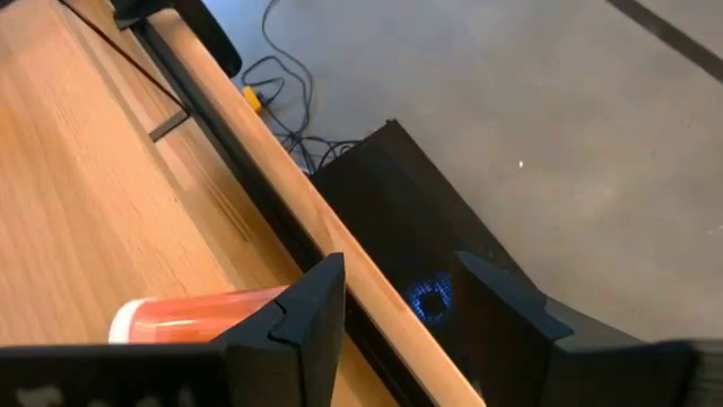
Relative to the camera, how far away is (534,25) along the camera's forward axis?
1304mm

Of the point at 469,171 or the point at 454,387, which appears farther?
the point at 469,171

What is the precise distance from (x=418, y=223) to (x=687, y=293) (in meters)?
0.930

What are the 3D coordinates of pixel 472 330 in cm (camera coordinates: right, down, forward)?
(2.5, 3.0, 8.8)

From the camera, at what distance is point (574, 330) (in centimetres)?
6.1

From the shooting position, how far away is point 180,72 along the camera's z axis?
1.177 ft

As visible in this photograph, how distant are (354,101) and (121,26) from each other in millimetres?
977

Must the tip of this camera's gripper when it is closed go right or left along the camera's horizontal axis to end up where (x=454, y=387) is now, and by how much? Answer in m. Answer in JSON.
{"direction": "right", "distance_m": 0.052}

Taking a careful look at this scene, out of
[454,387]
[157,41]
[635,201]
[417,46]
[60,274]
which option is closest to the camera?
[60,274]

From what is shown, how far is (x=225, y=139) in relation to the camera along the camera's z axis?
33.9cm

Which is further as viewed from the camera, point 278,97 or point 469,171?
point 278,97

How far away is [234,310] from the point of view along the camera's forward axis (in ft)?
0.472

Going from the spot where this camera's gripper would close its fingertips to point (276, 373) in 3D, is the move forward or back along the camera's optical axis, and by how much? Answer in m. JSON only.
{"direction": "back", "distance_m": 0.061}

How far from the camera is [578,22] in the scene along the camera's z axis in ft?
4.235

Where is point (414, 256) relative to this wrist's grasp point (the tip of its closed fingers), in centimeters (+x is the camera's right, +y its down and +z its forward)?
(6.8, 7.2, 52.8)

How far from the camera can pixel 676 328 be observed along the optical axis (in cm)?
101.2

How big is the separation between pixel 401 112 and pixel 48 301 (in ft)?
3.929

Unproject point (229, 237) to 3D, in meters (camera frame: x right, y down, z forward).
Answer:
(-0.118, 0.029, 0.310)

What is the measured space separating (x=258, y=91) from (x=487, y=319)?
1421 mm

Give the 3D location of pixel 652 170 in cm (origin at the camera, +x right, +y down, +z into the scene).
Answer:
(88.4, -10.5, 112.9)

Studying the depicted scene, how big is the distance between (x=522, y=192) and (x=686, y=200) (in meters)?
0.482

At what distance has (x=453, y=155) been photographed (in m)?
1.204

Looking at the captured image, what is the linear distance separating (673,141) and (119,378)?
150.3 centimetres

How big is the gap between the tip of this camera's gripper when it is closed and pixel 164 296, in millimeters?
107

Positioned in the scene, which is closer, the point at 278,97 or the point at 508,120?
the point at 508,120

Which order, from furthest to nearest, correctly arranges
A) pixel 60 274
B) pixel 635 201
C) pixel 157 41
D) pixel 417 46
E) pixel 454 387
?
pixel 417 46, pixel 635 201, pixel 157 41, pixel 454 387, pixel 60 274

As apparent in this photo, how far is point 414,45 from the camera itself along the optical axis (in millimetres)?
1337
